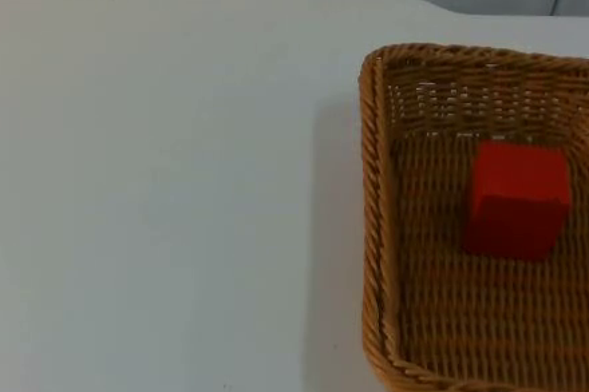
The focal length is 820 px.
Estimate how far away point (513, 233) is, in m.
0.49
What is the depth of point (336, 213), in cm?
56.4
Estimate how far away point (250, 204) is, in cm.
56.9
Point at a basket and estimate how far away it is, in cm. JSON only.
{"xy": [387, 236], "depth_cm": 45.8}
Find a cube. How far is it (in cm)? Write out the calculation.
Location: (518, 200)
Edge pixels: (512, 258), (527, 145)
Span in the image = sqrt((527 - 512)^2 + (258 - 145)^2) = 114 px
True span: about 6.8 cm
Depth = focal length * true span / span in the image = 820 * 6.8 / 114 = 48.9 cm
